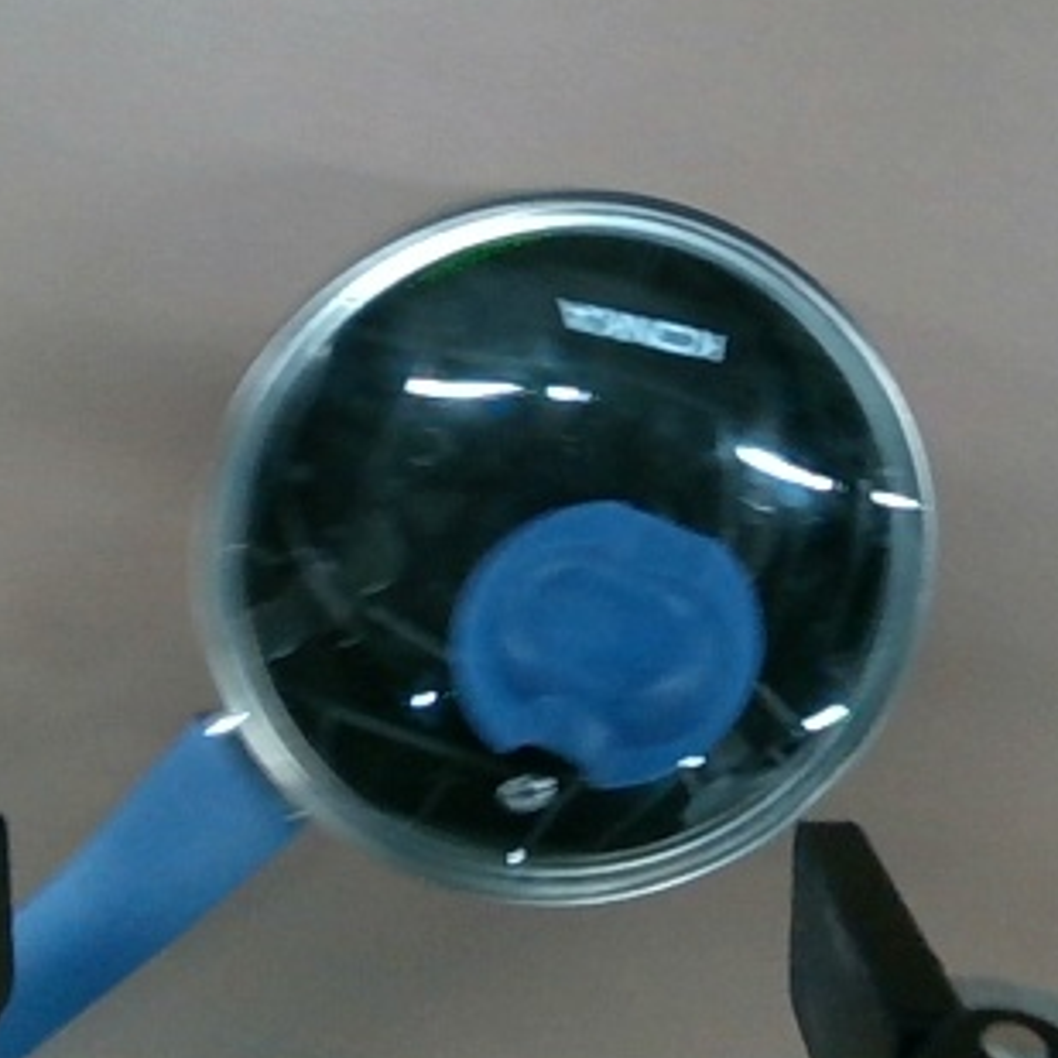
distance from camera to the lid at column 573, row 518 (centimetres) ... 27
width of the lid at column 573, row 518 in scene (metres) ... 0.17
